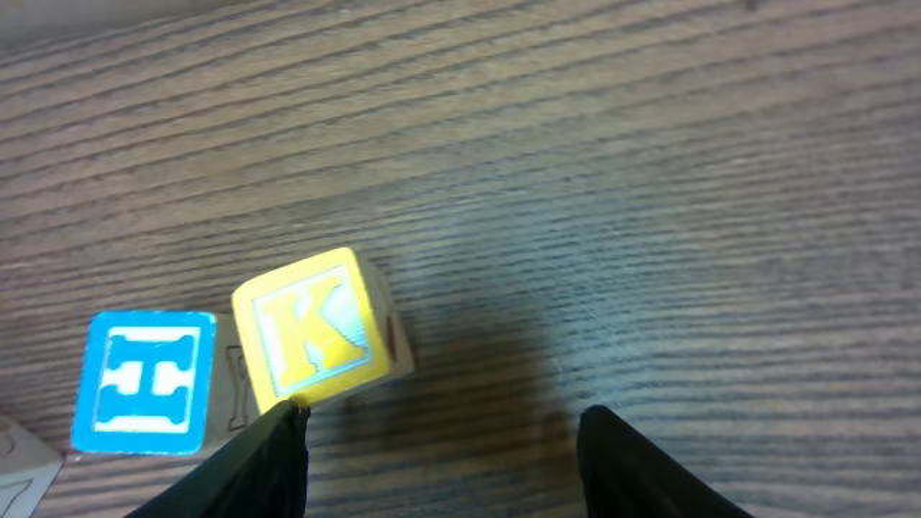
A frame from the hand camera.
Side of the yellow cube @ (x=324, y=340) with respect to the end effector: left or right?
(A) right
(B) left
B

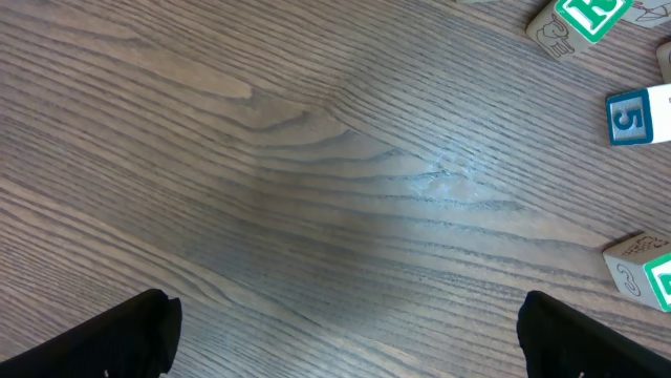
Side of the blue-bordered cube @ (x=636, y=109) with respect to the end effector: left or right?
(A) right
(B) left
A

